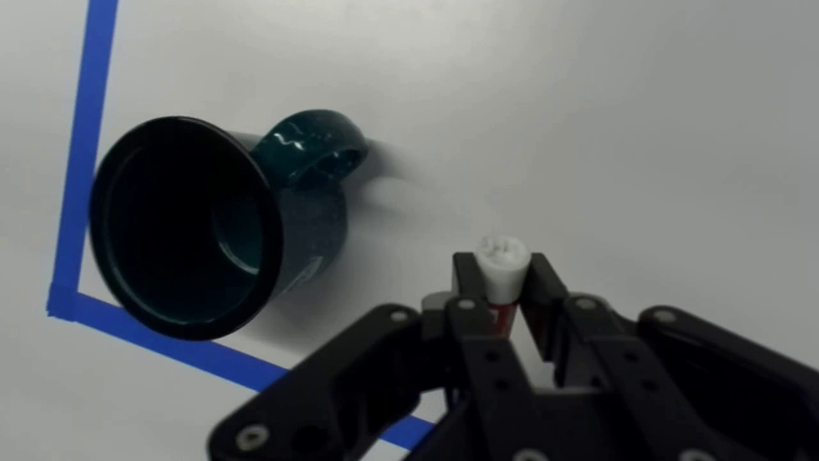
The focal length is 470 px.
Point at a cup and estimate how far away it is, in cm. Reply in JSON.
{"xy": [217, 218], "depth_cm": 29.6}
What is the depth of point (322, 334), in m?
0.31
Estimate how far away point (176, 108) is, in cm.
31.4
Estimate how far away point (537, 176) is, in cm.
26.5
